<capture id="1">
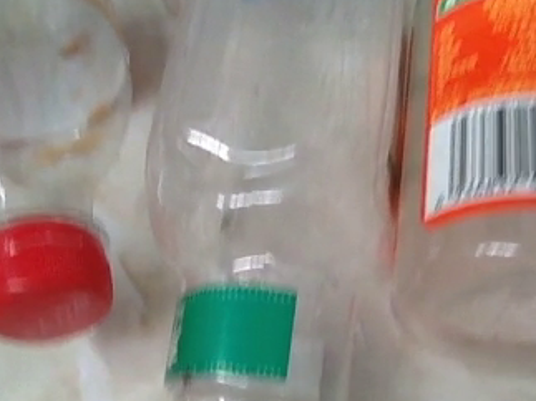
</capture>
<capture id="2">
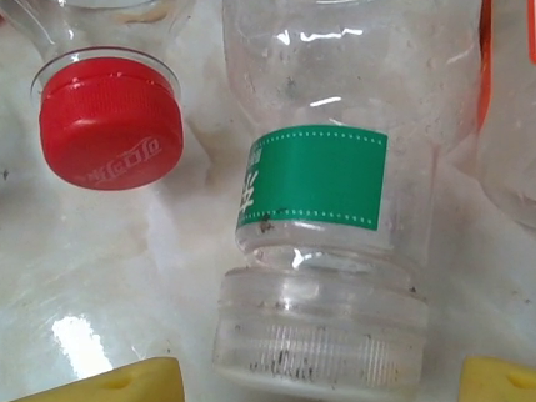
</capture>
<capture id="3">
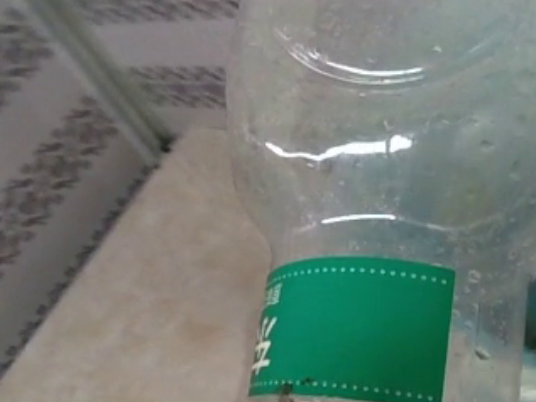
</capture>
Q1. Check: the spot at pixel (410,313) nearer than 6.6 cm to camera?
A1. No.

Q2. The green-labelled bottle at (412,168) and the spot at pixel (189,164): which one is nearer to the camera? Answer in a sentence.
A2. The nearer one is the green-labelled bottle at (412,168).

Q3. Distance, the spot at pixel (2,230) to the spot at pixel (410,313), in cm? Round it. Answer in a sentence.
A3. I'd say 82 cm.

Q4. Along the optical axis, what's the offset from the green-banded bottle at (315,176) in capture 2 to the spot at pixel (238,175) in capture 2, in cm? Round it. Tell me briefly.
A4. 6 cm more distance.

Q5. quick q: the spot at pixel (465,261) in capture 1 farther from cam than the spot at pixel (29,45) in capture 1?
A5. No.

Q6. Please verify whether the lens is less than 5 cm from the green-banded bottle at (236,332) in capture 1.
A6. No.

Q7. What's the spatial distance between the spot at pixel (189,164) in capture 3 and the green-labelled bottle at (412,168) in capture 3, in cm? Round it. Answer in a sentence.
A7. That's roughly 79 cm.

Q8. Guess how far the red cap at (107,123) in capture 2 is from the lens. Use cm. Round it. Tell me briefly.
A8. Looks like 10 cm.

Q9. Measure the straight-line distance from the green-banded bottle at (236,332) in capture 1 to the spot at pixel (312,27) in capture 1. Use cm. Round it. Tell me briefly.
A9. approx 7 cm

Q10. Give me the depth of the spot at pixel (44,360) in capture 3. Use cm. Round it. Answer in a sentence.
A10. It's roughly 76 cm from the lens.

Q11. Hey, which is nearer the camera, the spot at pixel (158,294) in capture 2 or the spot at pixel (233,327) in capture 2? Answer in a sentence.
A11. The spot at pixel (233,327) in capture 2 sits closer.

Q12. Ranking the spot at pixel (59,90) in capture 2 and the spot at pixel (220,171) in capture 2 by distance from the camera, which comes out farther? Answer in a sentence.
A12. That's the spot at pixel (220,171) in capture 2.

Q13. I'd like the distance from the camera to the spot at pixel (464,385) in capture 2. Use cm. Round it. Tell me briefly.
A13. Maybe 9 cm.

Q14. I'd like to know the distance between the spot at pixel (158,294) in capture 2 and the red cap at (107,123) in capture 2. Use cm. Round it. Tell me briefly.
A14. 5 cm

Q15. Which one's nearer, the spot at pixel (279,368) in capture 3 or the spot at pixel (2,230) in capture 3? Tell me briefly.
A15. Going with the spot at pixel (279,368) in capture 3.

